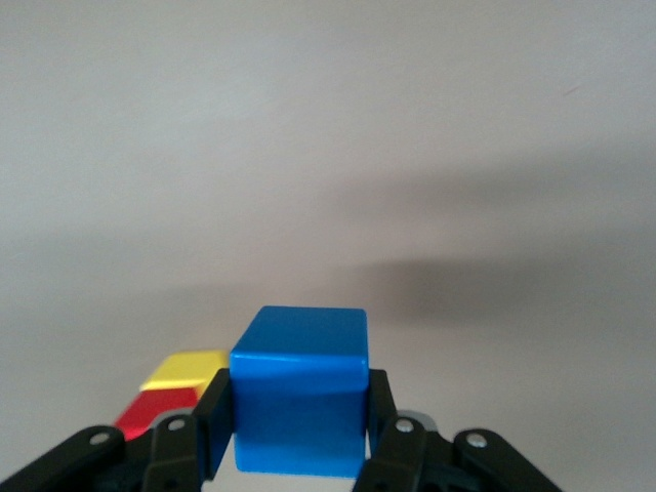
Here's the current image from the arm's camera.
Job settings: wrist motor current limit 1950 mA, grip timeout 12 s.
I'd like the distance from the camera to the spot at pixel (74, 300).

roughly 34.9 cm

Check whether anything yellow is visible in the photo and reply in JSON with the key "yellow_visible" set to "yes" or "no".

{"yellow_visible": "yes"}

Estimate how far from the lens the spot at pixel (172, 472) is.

roughly 9.1 cm

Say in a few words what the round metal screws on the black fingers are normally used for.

fastening parts together

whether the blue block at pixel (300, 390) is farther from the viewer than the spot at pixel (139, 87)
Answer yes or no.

no

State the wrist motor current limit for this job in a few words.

1950 mA

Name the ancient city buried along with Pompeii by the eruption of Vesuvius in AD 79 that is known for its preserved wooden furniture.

Herculaneum

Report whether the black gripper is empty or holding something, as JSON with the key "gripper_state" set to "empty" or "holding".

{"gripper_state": "holding"}

